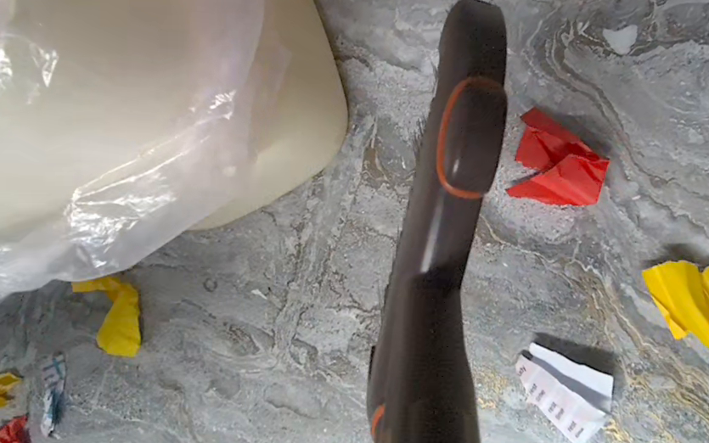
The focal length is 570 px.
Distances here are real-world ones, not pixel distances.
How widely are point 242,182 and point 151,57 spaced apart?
0.091 meters

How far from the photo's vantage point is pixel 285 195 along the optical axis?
18.71 inches

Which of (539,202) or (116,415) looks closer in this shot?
(539,202)

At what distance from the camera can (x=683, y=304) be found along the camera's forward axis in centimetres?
31.9

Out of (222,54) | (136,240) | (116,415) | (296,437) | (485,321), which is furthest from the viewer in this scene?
(116,415)

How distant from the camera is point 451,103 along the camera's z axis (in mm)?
122

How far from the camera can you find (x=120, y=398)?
55.7cm

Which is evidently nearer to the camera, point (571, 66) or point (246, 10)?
point (246, 10)

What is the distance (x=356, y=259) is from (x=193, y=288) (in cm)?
16.1

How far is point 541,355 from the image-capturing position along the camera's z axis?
0.368 m

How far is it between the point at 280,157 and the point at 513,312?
18.2 cm

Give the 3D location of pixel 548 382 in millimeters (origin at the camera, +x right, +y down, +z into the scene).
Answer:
(125, 96, 362)

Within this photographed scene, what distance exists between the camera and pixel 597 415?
13.46 inches

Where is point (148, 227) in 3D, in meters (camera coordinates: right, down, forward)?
(-0.101, 0.002, 0.301)

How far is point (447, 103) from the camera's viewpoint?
0.123m

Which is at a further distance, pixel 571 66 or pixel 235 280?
pixel 235 280

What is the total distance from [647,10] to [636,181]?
10.4 centimetres

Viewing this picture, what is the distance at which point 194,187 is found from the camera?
0.303 meters

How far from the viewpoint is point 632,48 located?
344 mm

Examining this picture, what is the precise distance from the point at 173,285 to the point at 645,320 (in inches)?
15.20

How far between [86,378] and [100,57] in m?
0.430

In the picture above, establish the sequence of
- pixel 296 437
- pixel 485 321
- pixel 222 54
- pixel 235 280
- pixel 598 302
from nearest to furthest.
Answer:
pixel 222 54, pixel 598 302, pixel 485 321, pixel 296 437, pixel 235 280

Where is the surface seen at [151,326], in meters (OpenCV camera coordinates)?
(-0.176, 0.084, 0.542)
